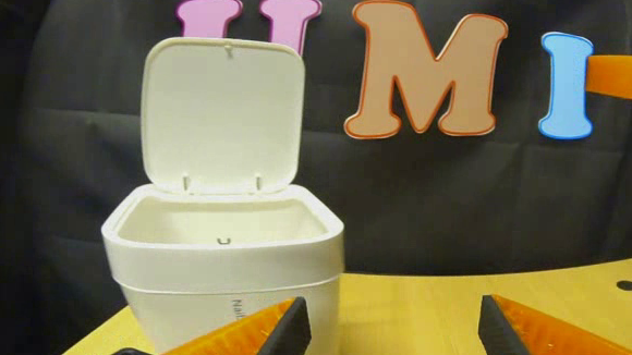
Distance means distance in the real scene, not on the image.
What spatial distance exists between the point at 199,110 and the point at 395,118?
401 millimetres

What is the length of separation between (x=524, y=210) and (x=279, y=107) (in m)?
0.610

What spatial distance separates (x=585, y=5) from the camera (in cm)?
52.3

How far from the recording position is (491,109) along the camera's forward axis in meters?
0.631

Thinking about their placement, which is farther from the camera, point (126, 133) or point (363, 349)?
point (126, 133)

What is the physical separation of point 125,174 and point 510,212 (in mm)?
872

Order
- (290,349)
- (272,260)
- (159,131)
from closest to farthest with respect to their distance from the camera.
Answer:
(290,349), (272,260), (159,131)

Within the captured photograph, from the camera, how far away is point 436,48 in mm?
602

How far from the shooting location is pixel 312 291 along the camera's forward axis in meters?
0.261

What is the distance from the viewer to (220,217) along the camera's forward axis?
40.4cm

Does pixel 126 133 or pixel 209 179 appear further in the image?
pixel 126 133

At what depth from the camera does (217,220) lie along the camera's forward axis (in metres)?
0.403

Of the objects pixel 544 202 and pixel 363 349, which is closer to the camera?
pixel 363 349

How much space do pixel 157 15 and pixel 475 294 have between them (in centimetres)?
92.4

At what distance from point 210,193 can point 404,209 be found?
43.6 centimetres

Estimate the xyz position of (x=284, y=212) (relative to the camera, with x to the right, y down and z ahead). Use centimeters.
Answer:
(-3.9, 4.9, 41.8)

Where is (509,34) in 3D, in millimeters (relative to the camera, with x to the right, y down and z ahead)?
(395, -341, 578)

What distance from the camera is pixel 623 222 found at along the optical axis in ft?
1.931

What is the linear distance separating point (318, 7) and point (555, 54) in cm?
52.8

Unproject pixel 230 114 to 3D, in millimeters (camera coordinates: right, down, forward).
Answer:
(-100, -77, 379)

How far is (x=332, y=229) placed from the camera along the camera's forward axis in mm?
285

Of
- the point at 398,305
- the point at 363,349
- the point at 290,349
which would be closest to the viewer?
the point at 290,349

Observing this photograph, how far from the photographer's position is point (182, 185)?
15.29 inches
